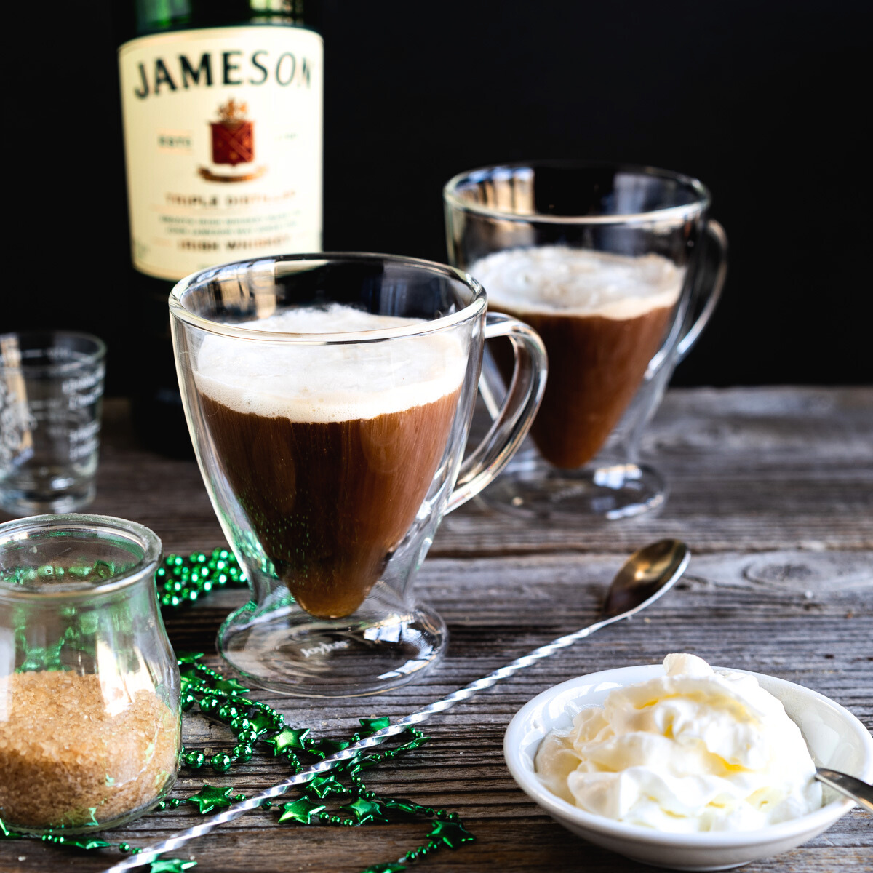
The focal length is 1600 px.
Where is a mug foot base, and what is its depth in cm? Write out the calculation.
Position in the image: (331, 650)
Opposite edges: (219, 650), (444, 650)
Size in the image = 444 - 219 = 225 px
Physical size ~ 6.5 cm
Distance = focal length * physical size / size in the image = 1600 * 6.5 / 225 = 46.2 cm
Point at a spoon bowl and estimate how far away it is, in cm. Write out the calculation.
Position in the image: (645, 577)
Opposite edges: (604, 615), (684, 543)
Size in the image = sqrt((684 - 604)**2 + (615 - 543)**2) = 108 px
Physical size ~ 3.4 cm
Distance = focal length * physical size / size in the image = 1600 * 3.4 / 108 = 50.4 cm
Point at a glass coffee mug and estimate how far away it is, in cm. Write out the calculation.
Position in the image: (340, 449)
Opposite edges: (327, 694), (351, 254)
Size in the image = sqrt((351 - 327)**2 + (694 - 254)**2) = 441 px
Physical size ~ 12.4 cm
Distance = focal length * physical size / size in the image = 1600 * 12.4 / 441 = 45.0 cm
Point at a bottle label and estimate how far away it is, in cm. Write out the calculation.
Position in the image: (222, 145)
Opposite edges: (202, 268), (239, 27)
Size in the image = sqrt((239 - 202)**2 + (268 - 27)**2) = 244 px
Physical size ~ 8.7 cm
Distance = focal length * physical size / size in the image = 1600 * 8.7 / 244 = 57.0 cm
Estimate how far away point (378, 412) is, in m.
0.43
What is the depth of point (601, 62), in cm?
67.6
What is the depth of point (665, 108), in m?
0.69
